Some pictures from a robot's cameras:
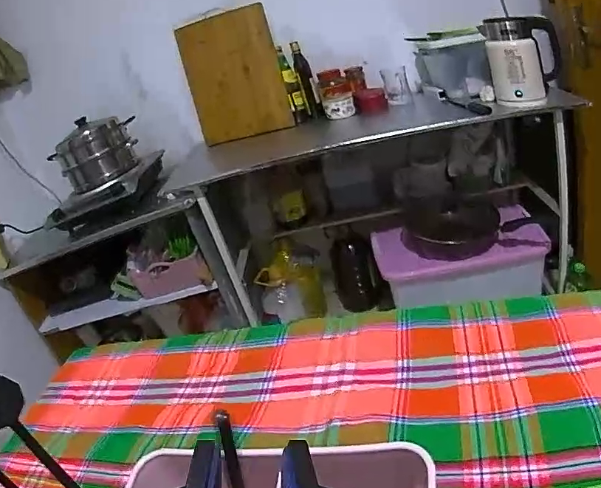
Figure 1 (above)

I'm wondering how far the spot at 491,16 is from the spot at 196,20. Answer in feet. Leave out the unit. 3
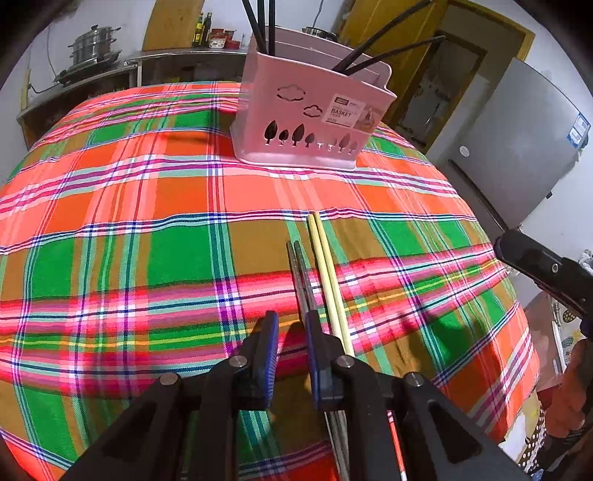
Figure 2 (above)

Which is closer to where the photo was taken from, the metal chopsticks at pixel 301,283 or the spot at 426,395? spot at 426,395
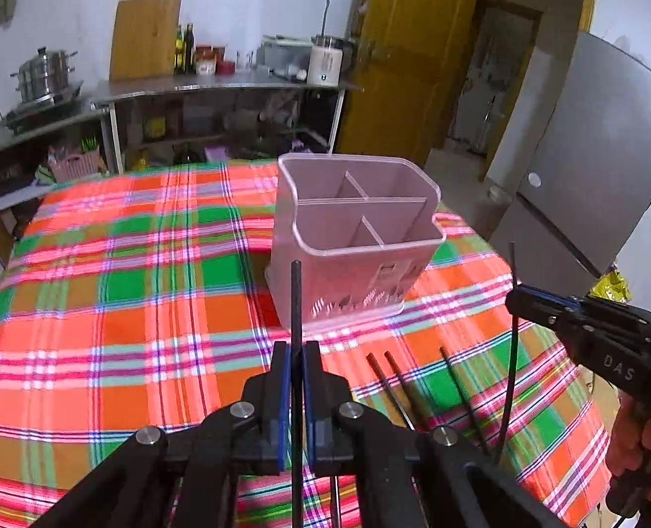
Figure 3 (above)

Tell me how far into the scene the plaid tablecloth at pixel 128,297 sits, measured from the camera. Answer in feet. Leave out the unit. 1
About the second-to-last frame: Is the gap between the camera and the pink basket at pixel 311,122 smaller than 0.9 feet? Yes.
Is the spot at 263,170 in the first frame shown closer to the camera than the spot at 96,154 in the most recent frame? No.
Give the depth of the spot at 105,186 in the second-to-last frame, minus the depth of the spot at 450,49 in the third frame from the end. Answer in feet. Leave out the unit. -4
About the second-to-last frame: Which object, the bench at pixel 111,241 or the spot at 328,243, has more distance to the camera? spot at 328,243
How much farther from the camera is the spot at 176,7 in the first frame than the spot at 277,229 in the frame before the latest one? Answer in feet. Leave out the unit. 4
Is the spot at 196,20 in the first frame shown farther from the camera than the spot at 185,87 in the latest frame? Yes.
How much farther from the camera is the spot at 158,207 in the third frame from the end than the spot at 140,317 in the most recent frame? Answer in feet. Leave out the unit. 3
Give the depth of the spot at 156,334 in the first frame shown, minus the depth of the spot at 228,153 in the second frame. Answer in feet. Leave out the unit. 5
